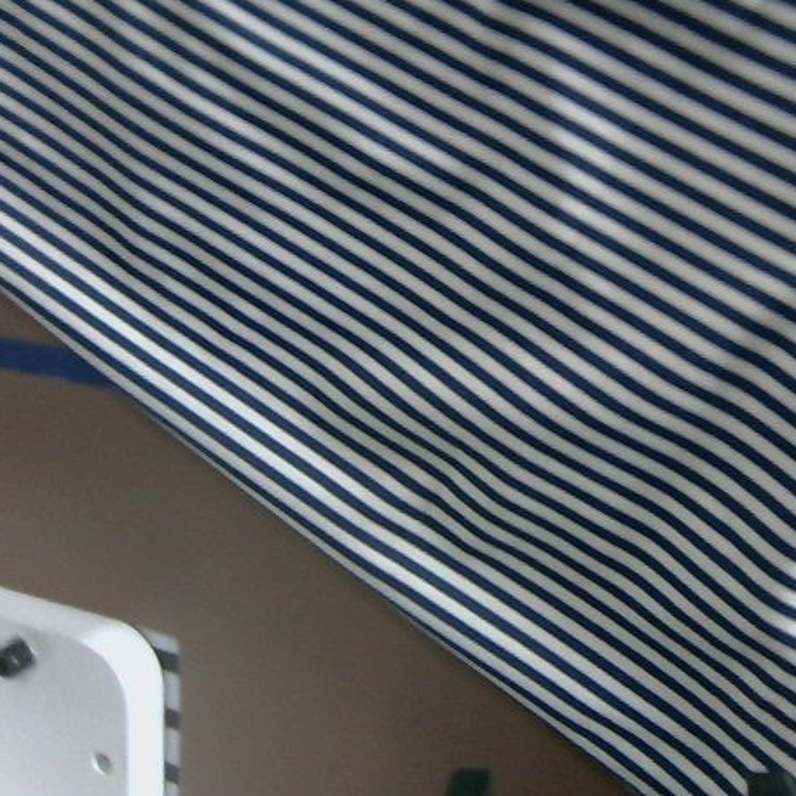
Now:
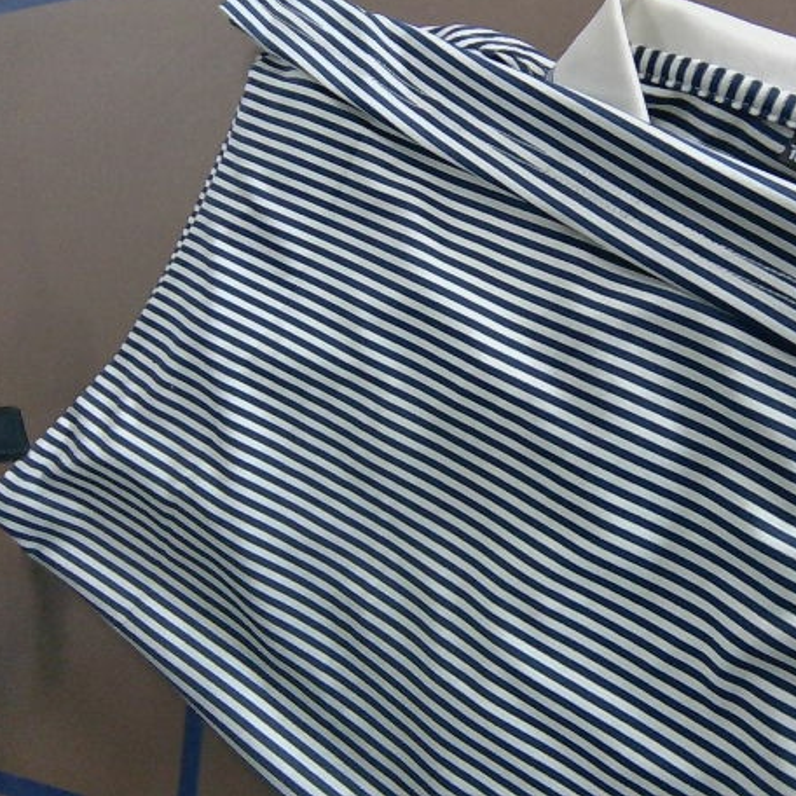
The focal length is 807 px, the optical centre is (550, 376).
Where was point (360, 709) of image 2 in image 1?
[40, 130]
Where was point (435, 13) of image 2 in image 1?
out of view
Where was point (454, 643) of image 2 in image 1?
[152, 21]
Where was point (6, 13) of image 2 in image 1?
out of view
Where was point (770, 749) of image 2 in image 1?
[559, 127]
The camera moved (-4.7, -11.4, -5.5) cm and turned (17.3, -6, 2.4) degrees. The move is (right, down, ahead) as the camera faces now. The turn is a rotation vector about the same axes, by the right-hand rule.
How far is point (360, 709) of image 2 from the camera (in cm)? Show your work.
Match in image 1: (40, 130)
Lens distortion: small
With the camera's turn undone = (40, 130) rotated by (-17.3, 6, -2.4) degrees = (164, 405)
Shift in y = 405 - 709 = -304 px
Pixels from centre = 405 - 376 = 29 px
Depth = (focal length · move down - pixels from centre · move ahead) / shift = (807 · (-11.4) - 29 · (-5.5)) / (-304) = (-9199.8 - (-159.5)) / (-304) = -9040.3 / (-304) = 29.7 cm
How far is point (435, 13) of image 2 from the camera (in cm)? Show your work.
Match in image 1: out of view, so can't triangulate
Depth ≈ 33.3 cm
